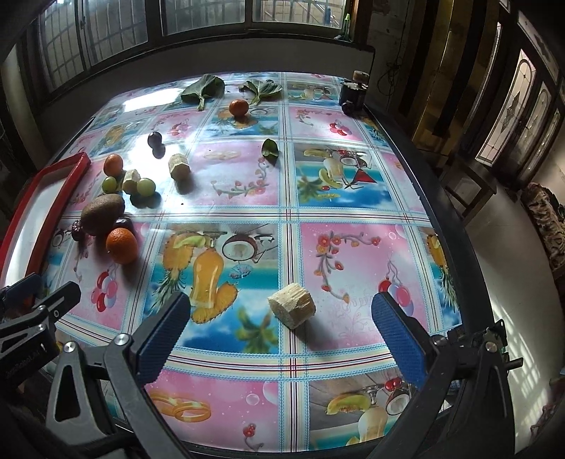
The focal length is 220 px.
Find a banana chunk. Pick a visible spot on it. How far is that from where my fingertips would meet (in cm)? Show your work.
Where the fingertips would meet: pixel (282, 292), depth ~ 12.9 cm
Banana chunk: pixel (293, 306), depth ~ 14.3 cm
Ahead = object depth - fingertip depth = 14.3 - 12.9 = 1.4 cm
Right of the fingertips ~ 0.8 cm
Down from the fingertips ~ 1.4 cm
Distance = sqrt(ahead**2 + right**2 + down**2) = sqrt(1.4**2 + 0.8**2 + 1.4**2) = 2.1 cm
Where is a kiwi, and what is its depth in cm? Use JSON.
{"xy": [99, 215], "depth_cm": 17.9}
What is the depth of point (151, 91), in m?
0.46
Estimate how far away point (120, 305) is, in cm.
15.9
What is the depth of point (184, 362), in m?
0.14
